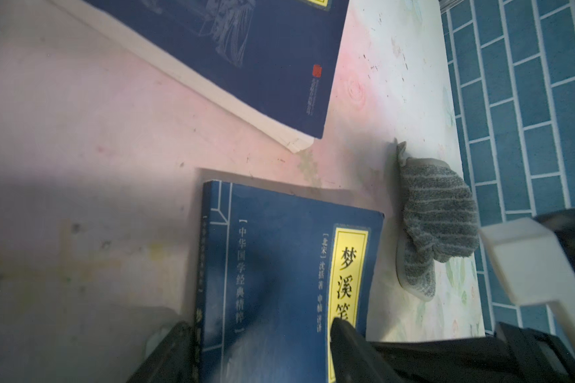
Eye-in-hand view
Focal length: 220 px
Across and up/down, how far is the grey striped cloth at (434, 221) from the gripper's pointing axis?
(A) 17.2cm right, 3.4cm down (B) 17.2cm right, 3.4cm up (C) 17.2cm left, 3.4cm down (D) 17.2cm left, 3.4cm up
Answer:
(A) 17.2cm right, 3.4cm down
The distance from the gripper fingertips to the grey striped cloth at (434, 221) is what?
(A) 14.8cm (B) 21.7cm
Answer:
(B) 21.7cm
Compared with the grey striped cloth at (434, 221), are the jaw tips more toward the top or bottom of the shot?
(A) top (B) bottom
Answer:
(B) bottom
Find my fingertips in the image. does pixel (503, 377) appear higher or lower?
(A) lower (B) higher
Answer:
(A) lower
